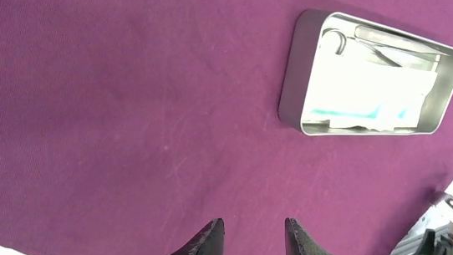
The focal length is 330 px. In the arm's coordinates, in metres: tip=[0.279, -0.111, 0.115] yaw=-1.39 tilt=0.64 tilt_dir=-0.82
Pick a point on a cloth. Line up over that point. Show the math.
Cloth: pixel (144, 133)
Spot straight below the gripper: (181, 140)
Offset right in the image ~ -0.024 m
Offset up in the image ~ 0.010 m
Image right, in the arm's axes = (cos(yaw), sin(yaw)) = (cos(-1.39), sin(-1.39)) = (0.180, -0.984)
Image up, in the arm's axes = (-sin(yaw), cos(yaw)) = (0.984, 0.180)
Move = offset right * image right + offset up * image up = -0.024 * (0.180, -0.984) + 0.010 * (0.984, 0.180) = (0.006, 0.025) m
New position = tip + move = (0.279, -0.111) + (0.006, 0.025) = (0.285, -0.086) m
Distance to move = sqrt(0.006**2 + 0.025**2) = 0.026 m
Lined up before the move (within 0.02 m)? 0.026 >= 0.02, so no
